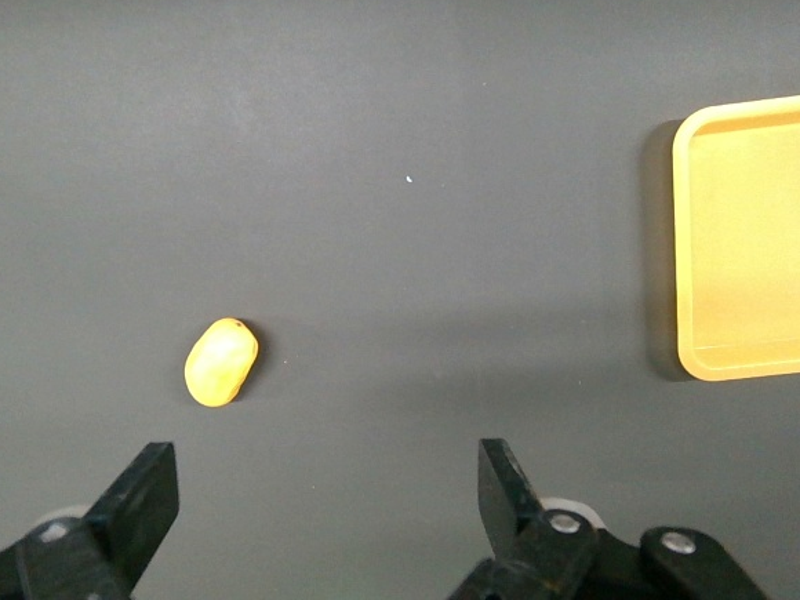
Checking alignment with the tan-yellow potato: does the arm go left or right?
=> It's left for the tan-yellow potato.
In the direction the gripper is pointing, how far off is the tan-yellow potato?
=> Approximately 0.337 m.
